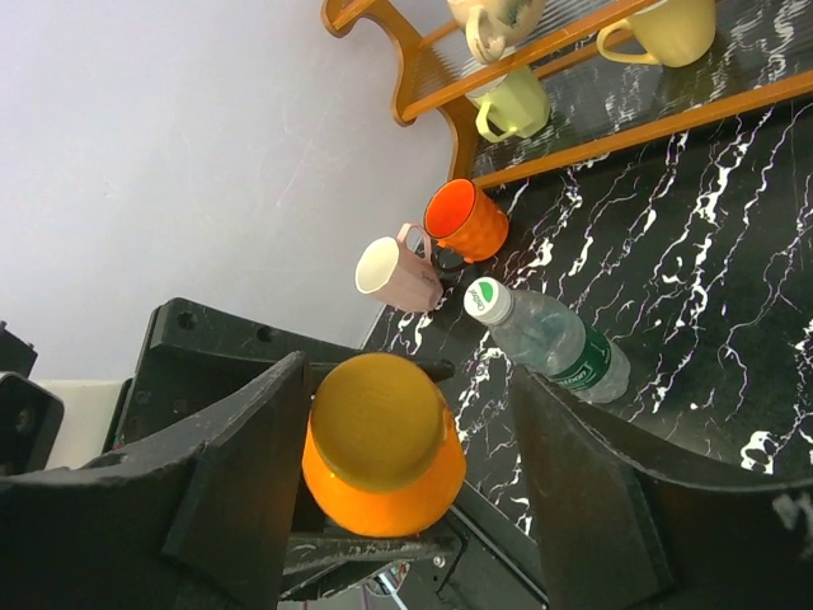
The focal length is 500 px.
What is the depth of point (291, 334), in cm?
21.6
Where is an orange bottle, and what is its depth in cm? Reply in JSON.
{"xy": [382, 460], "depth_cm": 14.0}
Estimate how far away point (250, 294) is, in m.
0.74
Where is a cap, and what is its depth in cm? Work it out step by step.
Pixel: (487, 301)
Opposite edges: (468, 289), (509, 313)
Size in pixels = sqrt((509 - 468)**2 + (313 - 289)**2) = 48 px
Actual size ~ 3.5 cm
Depth = focal length * actual size / size in pixels = 500 * 3.5 / 48 = 36.5 cm
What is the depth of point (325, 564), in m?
0.19
